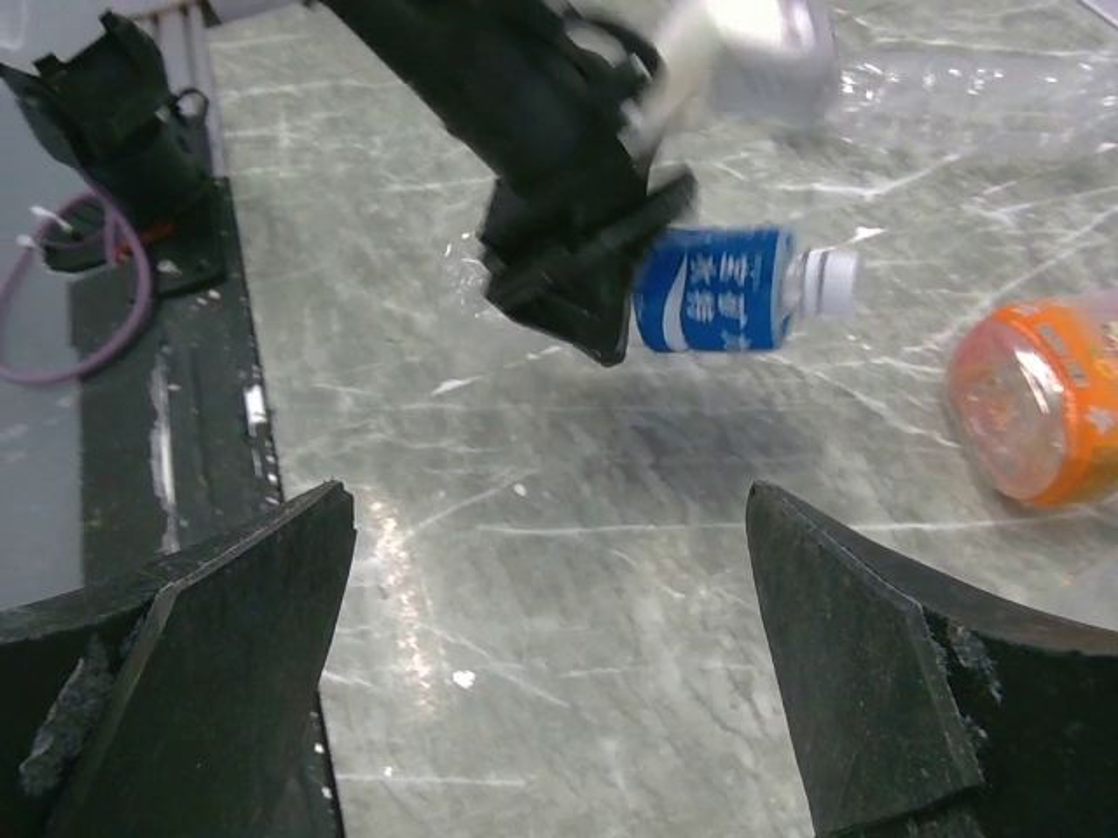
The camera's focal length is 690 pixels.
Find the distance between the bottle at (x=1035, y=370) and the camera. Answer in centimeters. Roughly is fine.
33cm from the camera.
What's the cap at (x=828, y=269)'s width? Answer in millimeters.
Around 23mm, I'd say.
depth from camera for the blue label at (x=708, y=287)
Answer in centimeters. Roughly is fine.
32cm or so.
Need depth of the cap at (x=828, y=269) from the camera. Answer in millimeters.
The cap at (x=828, y=269) sits about 308mm away.
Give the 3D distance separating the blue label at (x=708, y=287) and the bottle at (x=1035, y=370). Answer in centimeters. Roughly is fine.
~17cm
